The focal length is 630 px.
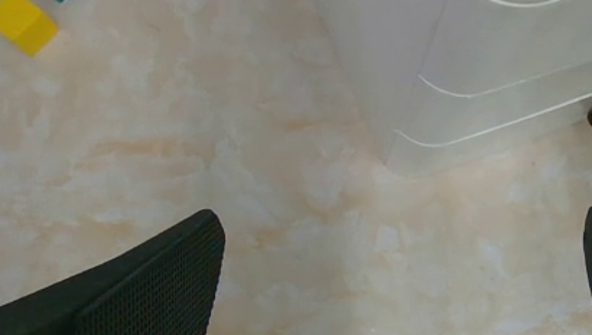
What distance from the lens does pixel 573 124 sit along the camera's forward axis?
15.51 inches

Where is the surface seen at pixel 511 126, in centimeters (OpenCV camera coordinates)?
(11.7, -2.2, 32.3)

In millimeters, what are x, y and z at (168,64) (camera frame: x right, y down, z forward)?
(-80, -67, 417)

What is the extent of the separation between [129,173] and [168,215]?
36 millimetres

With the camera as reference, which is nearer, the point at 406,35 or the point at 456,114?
the point at 406,35

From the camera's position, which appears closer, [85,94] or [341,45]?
[341,45]

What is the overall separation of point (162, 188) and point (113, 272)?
0.29 m

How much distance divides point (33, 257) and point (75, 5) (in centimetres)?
16.2

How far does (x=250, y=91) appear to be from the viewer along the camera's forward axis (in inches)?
16.15

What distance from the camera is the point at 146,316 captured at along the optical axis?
0.363 ft

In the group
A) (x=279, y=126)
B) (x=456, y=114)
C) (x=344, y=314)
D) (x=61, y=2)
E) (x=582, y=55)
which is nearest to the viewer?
(x=582, y=55)

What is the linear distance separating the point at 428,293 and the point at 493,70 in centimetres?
19.3

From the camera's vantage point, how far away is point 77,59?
420mm

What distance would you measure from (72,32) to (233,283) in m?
0.19

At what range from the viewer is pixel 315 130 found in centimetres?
40.2

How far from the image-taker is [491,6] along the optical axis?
0.561ft

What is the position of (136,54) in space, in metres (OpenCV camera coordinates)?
(-0.100, -0.073, 0.420)

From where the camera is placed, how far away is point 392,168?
0.38 m

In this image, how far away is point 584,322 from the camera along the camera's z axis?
1.196 ft

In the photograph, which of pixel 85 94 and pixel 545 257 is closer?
pixel 545 257

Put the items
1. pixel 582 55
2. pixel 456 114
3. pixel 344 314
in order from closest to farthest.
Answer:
pixel 582 55
pixel 456 114
pixel 344 314

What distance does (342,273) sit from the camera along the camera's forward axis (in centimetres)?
38.0

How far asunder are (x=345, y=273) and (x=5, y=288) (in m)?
0.19
